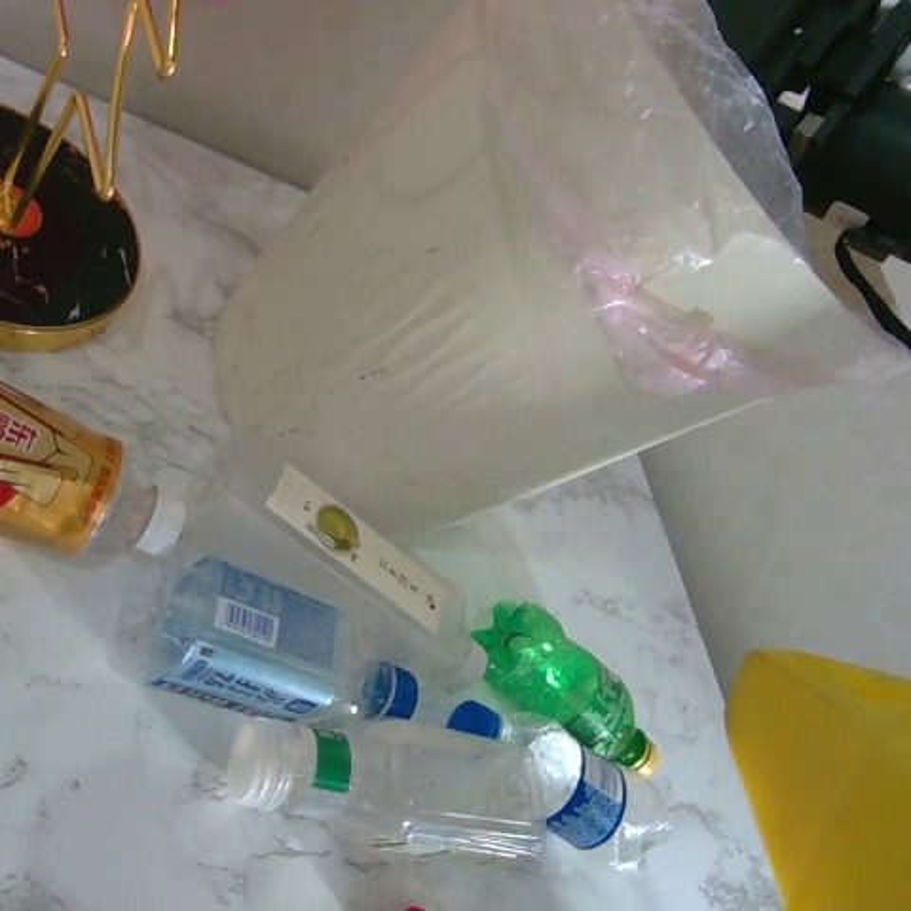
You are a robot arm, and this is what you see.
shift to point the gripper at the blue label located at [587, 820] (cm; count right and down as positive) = [13.9, 33.5]
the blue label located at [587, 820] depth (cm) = 43.9
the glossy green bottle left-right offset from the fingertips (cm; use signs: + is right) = 11.8
